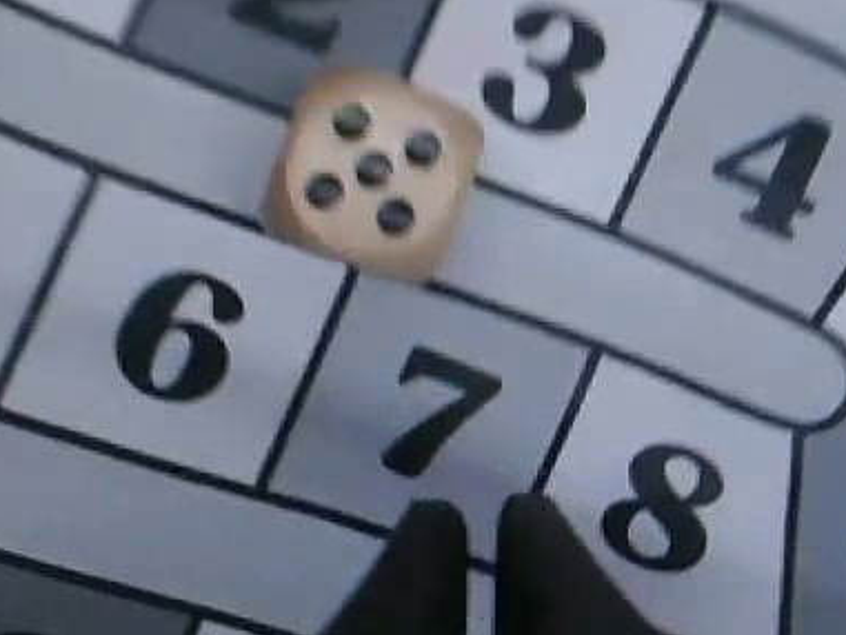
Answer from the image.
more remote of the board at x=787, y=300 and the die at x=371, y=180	board
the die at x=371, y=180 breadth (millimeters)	28
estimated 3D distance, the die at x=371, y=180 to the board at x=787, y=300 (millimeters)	83
